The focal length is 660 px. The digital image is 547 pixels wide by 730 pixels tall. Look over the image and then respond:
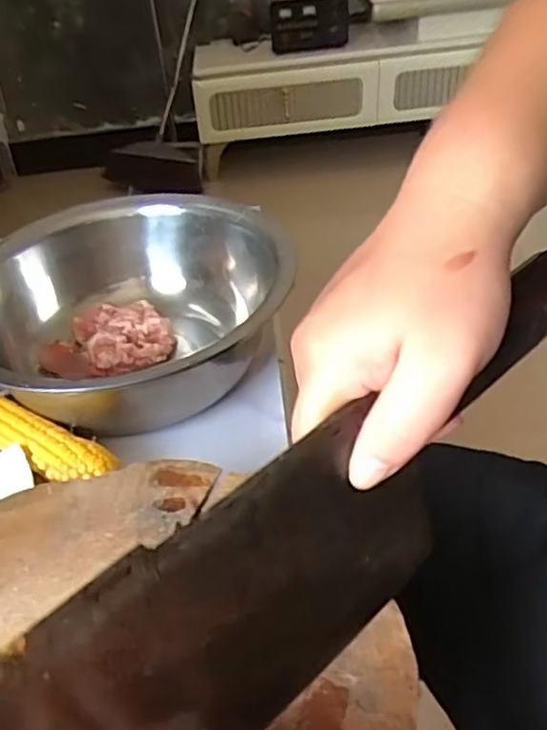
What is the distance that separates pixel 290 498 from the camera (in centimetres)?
22.6

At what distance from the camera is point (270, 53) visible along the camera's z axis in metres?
2.20

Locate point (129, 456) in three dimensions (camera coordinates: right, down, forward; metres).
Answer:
(-0.123, 0.078, 0.550)

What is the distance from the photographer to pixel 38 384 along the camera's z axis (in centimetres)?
45.3

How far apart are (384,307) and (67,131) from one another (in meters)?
2.75

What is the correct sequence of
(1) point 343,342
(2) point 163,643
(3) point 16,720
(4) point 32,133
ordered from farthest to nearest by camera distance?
1. (4) point 32,133
2. (1) point 343,342
3. (2) point 163,643
4. (3) point 16,720

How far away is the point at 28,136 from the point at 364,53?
1.36m

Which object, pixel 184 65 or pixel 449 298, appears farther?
pixel 184 65

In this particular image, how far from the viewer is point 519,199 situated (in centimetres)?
24.3

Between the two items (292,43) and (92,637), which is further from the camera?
(292,43)

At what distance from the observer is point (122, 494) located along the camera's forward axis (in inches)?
15.39

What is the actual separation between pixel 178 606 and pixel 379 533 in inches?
3.74

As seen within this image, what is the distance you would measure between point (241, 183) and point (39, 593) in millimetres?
2296

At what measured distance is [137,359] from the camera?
619mm

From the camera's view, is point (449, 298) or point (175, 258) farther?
point (175, 258)

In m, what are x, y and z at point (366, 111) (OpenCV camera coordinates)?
(0.307, -0.846, 2.300)

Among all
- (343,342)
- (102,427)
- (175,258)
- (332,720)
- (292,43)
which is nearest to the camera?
(343,342)

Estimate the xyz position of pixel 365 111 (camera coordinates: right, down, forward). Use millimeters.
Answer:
(304, -846, 2300)

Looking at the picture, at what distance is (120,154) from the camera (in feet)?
7.97

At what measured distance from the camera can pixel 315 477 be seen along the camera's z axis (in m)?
0.23

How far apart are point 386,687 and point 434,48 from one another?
7.395 ft

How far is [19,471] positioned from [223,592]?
33.9cm

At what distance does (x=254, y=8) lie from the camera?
243.2cm
